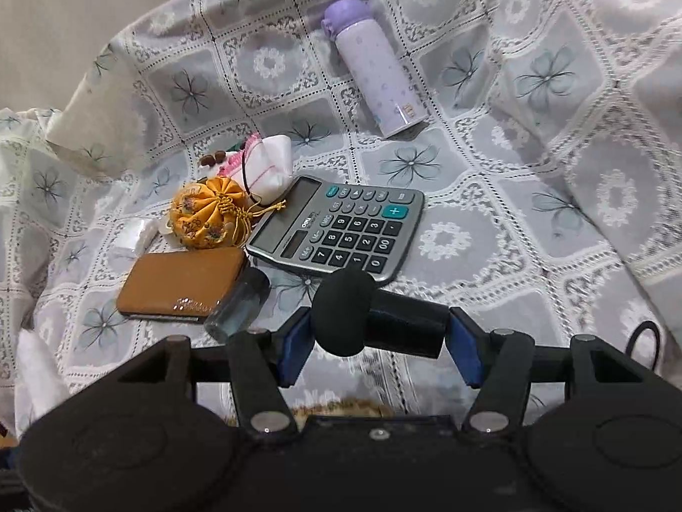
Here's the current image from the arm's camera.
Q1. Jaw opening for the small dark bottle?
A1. 3.0 centimeters.

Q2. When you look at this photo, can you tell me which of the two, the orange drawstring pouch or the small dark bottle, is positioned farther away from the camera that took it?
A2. The orange drawstring pouch.

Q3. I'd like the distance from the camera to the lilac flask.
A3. 42.9 centimeters.

